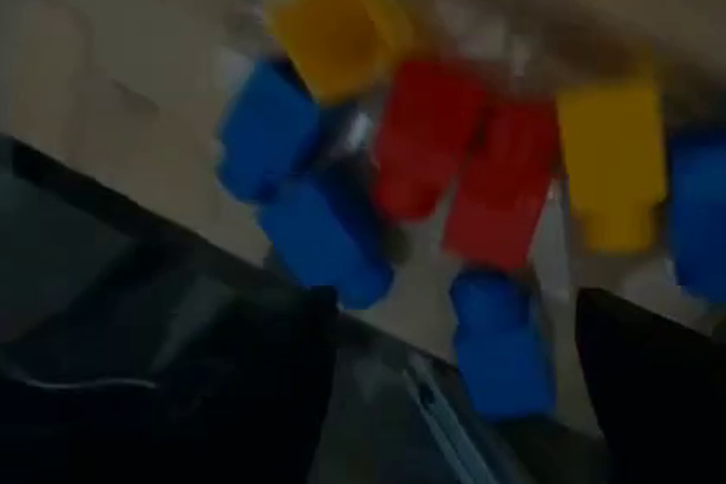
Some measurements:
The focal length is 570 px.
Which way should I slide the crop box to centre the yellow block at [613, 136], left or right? right
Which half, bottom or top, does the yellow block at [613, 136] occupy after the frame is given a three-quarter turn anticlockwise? bottom
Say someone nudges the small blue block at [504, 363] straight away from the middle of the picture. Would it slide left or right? right
